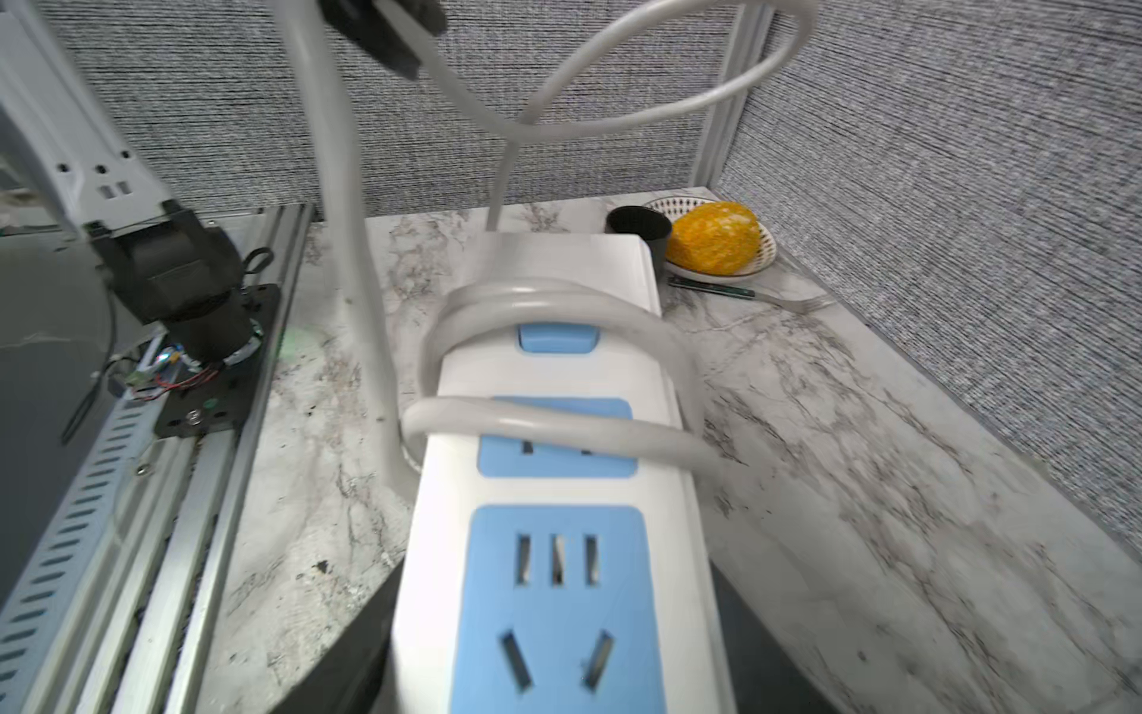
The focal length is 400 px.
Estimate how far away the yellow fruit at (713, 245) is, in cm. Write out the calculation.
True span ≈ 9.7 cm
Edge pixels: (708, 273), (722, 202)
Span in the image = √((722 − 708)² + (273 − 202)²) = 72 px
Distance from the camera = focal length × true span ÷ span in the image = 400 × 9.7 ÷ 72 = 53.9 cm
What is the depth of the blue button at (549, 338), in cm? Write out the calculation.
True span ≈ 2.0 cm
Edge pixels: (518, 338), (598, 338)
Span in the image = 598 − 518 = 80 px
Distance from the camera = focal length × true span ÷ span in the image = 400 × 2.0 ÷ 80 = 10.0 cm
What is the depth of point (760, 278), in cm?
60.0
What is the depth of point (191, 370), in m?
0.408
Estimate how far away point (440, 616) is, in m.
0.069
